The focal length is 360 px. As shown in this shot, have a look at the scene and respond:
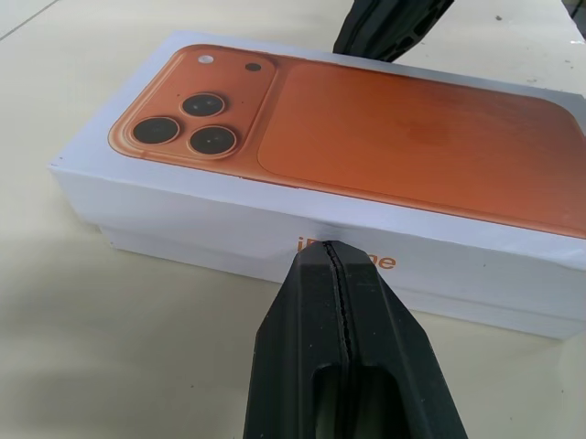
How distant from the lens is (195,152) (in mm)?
106

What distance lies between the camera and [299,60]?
14.3 cm

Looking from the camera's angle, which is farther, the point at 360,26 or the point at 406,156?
the point at 360,26

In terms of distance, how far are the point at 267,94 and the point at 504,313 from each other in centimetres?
10.7

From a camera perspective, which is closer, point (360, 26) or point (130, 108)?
point (130, 108)

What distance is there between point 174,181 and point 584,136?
13.8 centimetres

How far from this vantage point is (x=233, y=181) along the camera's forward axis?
99mm

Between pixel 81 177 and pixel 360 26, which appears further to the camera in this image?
pixel 360 26

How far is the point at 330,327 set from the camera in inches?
2.41

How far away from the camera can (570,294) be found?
0.318 ft

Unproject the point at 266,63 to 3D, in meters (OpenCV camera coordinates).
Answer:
(-0.010, -0.062, 0.140)

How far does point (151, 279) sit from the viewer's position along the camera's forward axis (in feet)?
0.426

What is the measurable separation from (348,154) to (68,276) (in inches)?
4.28

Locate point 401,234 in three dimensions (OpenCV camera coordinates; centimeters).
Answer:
(2.7, 0.3, 9.0)

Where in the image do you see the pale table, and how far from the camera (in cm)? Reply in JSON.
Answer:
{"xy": [111, 356], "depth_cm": 11.4}

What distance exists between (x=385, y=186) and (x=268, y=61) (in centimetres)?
7.7

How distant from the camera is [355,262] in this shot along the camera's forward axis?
78mm

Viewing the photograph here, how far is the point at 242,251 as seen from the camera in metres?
0.114
